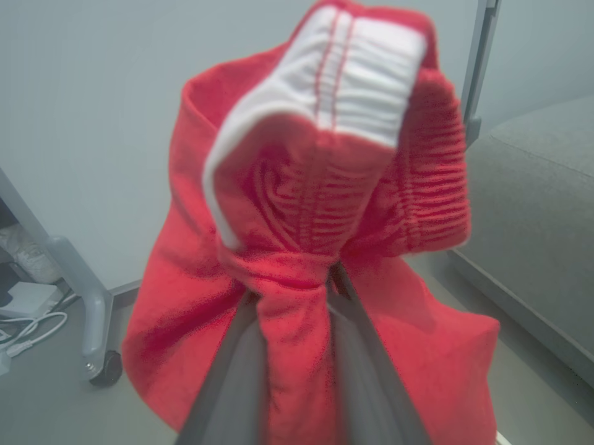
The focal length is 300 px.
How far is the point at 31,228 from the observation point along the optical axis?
0.53 m

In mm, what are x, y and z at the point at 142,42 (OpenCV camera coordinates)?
(-230, -268, 444)

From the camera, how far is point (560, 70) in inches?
32.47

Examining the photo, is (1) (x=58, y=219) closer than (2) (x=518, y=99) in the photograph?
Yes

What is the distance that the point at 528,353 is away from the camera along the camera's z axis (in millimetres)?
516

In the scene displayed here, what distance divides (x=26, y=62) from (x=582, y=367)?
89.1 cm

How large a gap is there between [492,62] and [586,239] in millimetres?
586

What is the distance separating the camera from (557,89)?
34.01 inches

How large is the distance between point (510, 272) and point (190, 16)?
63.6 cm

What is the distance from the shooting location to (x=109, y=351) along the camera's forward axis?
59.3 cm

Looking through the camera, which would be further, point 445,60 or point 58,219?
point 445,60

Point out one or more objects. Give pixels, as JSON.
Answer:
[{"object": "garment", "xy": [305, 247]}]

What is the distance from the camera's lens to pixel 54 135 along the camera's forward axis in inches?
18.34

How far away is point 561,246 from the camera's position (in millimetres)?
383

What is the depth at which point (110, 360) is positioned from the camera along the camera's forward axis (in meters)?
0.57

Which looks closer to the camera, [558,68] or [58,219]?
[58,219]

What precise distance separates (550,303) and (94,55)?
2.454 ft

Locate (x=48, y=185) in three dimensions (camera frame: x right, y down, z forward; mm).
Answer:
(-414, -62, 503)
